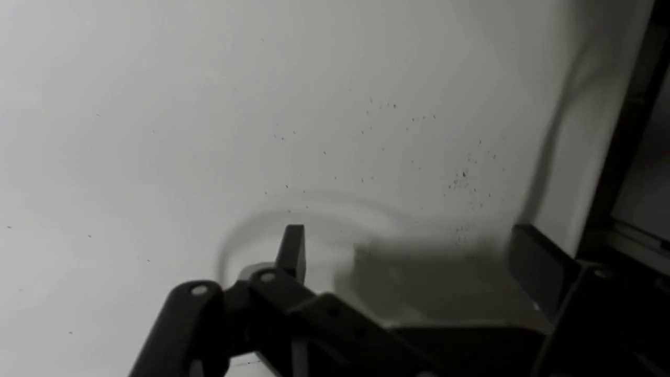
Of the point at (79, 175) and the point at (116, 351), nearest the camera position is the point at (79, 175).
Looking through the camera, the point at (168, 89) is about 26 centimetres away.
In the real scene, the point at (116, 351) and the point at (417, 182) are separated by 29 centimetres, point to point.
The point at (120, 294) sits 30 centimetres from the camera.
